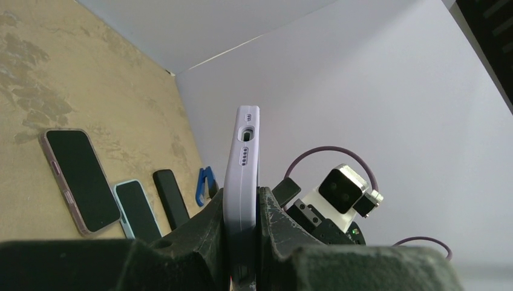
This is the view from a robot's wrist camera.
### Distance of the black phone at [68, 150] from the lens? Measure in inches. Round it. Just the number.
14

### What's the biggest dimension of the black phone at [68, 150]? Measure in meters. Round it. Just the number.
0.15

